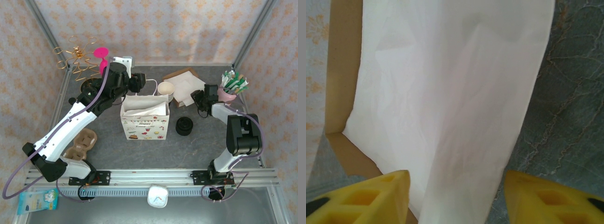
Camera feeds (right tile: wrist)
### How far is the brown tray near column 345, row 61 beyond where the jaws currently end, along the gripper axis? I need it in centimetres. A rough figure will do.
17

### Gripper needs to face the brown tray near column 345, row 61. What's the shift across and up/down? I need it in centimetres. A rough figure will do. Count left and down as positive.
(15, -3)

